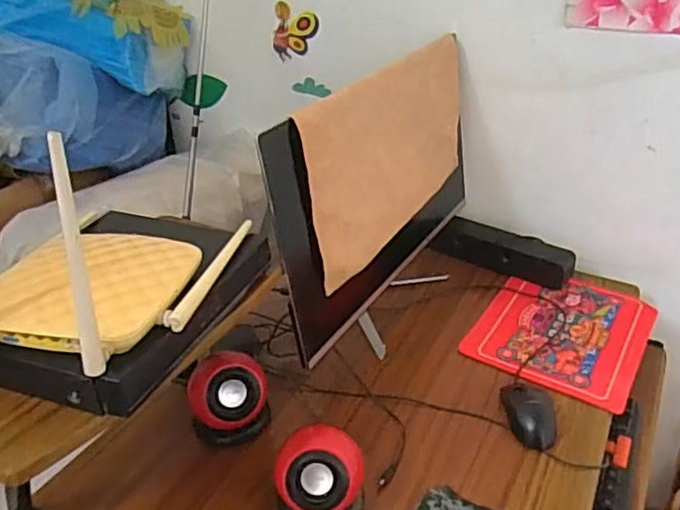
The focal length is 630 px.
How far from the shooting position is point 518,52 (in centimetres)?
105.5

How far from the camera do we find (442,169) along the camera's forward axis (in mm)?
1102

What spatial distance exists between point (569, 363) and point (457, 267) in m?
0.324

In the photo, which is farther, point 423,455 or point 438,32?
point 438,32

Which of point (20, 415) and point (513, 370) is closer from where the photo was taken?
point (20, 415)

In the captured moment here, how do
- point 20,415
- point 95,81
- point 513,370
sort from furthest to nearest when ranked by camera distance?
1. point 95,81
2. point 513,370
3. point 20,415

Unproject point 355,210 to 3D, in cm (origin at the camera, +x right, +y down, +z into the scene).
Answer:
(2.2, -6.2, 87.6)

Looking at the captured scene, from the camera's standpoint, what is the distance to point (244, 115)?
133.1 cm

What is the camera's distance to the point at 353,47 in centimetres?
117.9

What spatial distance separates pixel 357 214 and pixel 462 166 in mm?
388

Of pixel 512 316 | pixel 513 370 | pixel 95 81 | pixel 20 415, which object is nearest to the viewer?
pixel 20 415

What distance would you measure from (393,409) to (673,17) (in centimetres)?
72.5

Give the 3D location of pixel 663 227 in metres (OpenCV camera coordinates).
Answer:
(0.585, -0.050, 1.105)

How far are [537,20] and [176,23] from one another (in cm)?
68.0

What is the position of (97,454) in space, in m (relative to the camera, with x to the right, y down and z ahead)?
(-0.309, 0.256, 0.820)

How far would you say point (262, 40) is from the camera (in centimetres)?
125.9

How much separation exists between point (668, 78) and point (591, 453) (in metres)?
0.605

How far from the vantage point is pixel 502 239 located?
1.157 metres

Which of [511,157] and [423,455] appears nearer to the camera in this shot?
[423,455]

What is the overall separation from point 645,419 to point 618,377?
0.087m

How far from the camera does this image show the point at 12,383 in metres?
0.562

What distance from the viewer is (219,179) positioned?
1.253 meters

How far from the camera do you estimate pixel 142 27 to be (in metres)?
1.162
